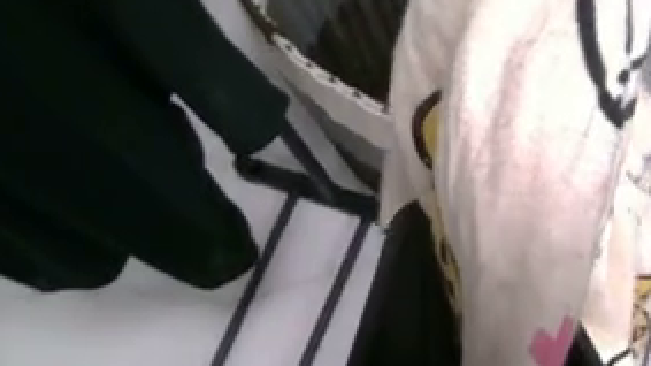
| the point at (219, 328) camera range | 125.4 centimetres |
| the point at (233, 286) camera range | 127.7 centimetres |
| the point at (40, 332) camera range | 135.0 centimetres |
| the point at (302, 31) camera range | 122.0 centimetres |
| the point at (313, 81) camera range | 87.0 centimetres |
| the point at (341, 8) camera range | 125.5 centimetres |
